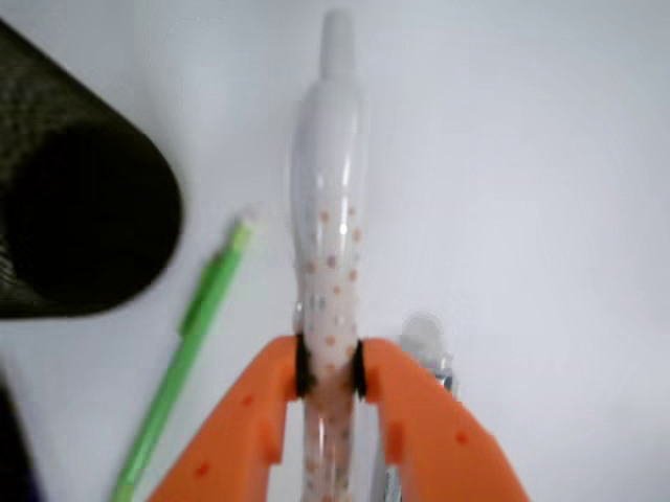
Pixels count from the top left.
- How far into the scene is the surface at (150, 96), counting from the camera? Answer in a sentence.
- The surface at (150, 96) sits about 0.154 meters away.
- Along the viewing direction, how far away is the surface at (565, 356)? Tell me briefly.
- Close to 0.150 meters.
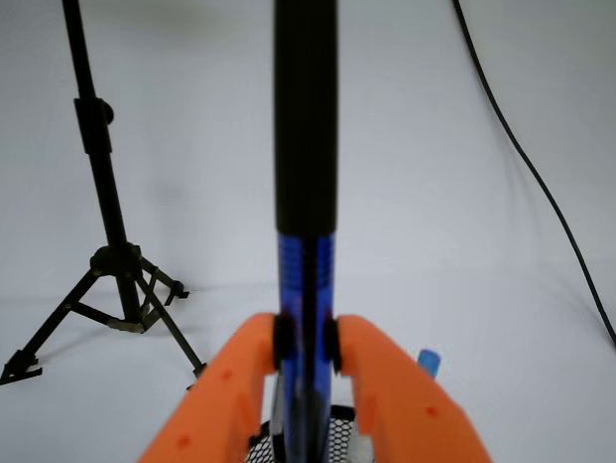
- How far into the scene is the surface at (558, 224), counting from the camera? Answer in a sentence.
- The surface at (558, 224) sits about 0.484 meters away.
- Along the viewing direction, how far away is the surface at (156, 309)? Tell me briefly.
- Close to 0.287 meters.
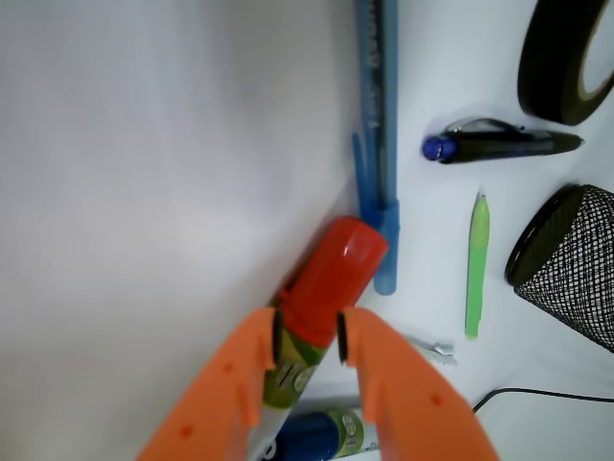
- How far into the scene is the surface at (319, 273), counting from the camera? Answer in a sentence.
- The surface at (319, 273) sits about 0.088 meters away.
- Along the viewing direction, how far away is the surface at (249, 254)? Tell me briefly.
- Close to 0.084 meters.
